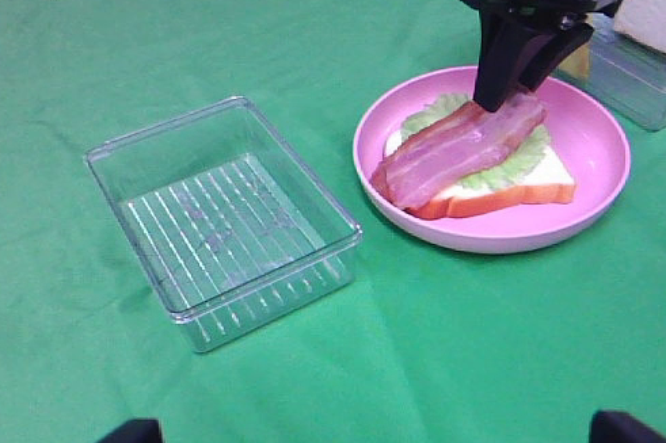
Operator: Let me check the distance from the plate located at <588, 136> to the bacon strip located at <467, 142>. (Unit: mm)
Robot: about 108 mm
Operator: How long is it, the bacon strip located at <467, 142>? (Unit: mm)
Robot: about 141 mm
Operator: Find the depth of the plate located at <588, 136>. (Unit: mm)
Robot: about 546 mm
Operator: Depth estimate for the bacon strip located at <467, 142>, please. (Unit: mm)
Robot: about 514 mm
